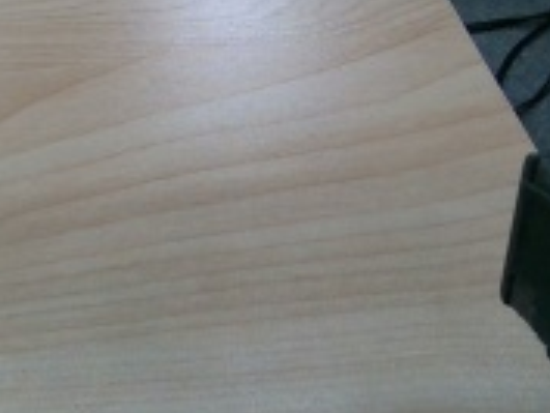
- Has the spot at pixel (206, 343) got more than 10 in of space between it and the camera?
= No.
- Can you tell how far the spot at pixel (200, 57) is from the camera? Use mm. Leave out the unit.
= 183
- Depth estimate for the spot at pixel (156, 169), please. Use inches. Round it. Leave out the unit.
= 6
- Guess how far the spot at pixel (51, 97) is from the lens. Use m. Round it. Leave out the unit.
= 0.17
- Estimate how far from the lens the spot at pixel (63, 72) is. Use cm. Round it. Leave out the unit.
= 18
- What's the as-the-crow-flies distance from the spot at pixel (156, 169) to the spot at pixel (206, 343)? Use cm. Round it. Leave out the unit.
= 5
